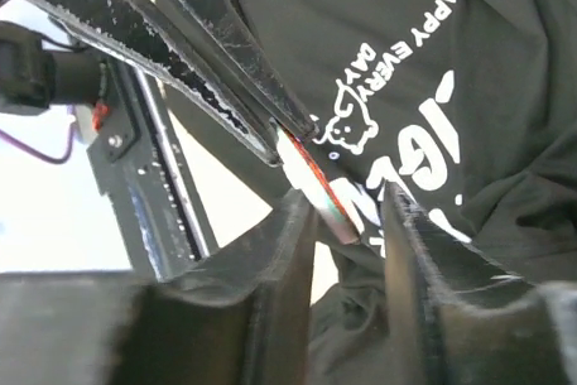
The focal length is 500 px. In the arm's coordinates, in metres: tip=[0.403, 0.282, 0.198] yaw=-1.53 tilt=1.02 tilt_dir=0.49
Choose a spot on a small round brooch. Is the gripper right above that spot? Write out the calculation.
Small round brooch: at (320, 187)
Where the gripper would land: (527, 161)
Error right in the image ≈ 0.004 m
Error up in the image ≈ 0.004 m
Image right, in the arm's axes = (cos(yaw), sin(yaw)) = (cos(-1.53), sin(-1.53)) = (0.041, -0.999)
Image up, in the arm's axes = (-sin(yaw), cos(yaw)) = (0.999, 0.041)
Move = error right × image right + error up × image up = 0.004 × (0.041, -0.999) + 0.004 × (0.999, 0.041) = (0.004, -0.004) m
New position = tip + move = (0.403, 0.282) + (0.004, -0.004) = (0.407, 0.278) m
Distance to move = √(0.004² + (-0.004)²) = 0.006 m
Lined up (within 0.02 m)? 0.006 < 0.02, so yes
